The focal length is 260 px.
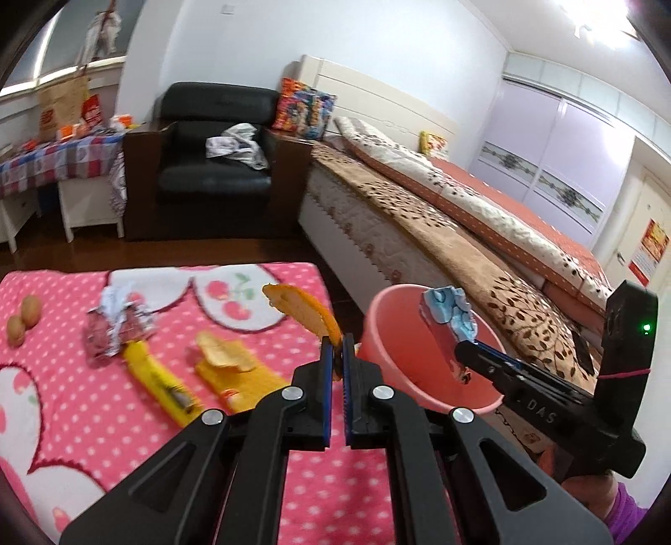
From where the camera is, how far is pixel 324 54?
4.283ft

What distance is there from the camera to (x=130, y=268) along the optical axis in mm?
860

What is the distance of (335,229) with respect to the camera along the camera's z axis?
1067mm

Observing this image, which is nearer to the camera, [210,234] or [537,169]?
[210,234]

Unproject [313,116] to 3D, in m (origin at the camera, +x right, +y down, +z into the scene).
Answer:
(-0.149, -1.008, 1.403)

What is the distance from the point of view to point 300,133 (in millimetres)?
1410

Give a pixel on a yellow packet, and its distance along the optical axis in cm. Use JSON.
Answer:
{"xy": [233, 369], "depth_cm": 20.5}

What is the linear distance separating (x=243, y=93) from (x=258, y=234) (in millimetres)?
921

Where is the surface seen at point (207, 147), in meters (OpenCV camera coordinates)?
(-0.648, -0.647, 1.060)

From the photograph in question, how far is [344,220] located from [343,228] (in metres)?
0.033

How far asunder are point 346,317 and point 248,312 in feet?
2.578

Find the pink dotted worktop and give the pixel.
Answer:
(105, 419)

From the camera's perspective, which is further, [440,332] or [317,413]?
[440,332]

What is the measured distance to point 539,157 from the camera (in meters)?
1.882

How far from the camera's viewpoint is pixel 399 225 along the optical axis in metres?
0.743

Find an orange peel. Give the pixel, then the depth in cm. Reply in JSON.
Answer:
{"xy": [305, 308], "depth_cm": 13.9}

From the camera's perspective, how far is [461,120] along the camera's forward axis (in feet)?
7.061

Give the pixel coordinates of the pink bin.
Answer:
[387,335]

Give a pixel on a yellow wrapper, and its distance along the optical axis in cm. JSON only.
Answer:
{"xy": [161, 379], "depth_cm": 16.6}

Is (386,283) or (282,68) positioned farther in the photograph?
(282,68)

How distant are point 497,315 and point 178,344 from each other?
0.587m

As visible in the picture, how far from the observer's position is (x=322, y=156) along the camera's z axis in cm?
118.2
